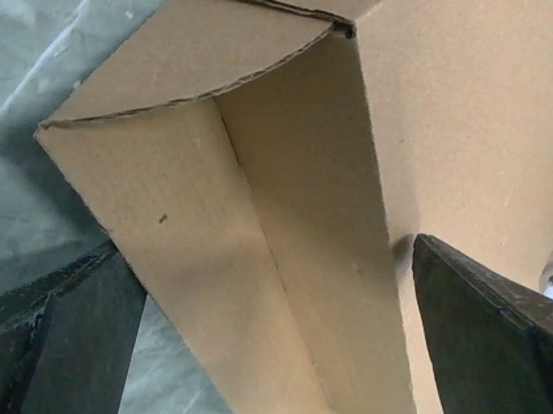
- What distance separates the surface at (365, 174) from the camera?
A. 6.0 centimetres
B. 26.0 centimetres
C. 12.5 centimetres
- C. 12.5 centimetres
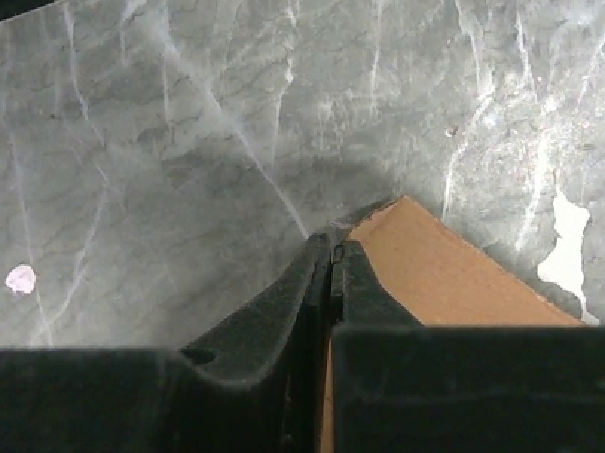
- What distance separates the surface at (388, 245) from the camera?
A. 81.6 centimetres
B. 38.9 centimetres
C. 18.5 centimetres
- C. 18.5 centimetres
